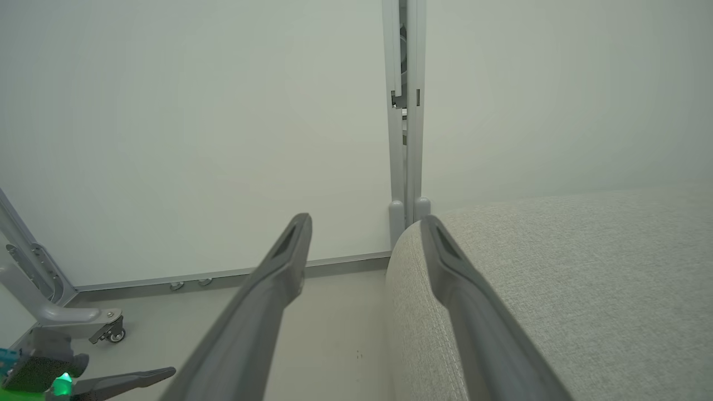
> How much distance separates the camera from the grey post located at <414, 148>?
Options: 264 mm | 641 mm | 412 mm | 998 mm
641 mm
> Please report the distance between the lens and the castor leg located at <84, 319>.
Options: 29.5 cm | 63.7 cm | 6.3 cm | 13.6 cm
63.7 cm
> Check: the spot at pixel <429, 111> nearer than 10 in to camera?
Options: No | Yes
No
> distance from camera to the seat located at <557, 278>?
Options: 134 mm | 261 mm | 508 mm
261 mm
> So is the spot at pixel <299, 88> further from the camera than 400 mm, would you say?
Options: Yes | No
Yes
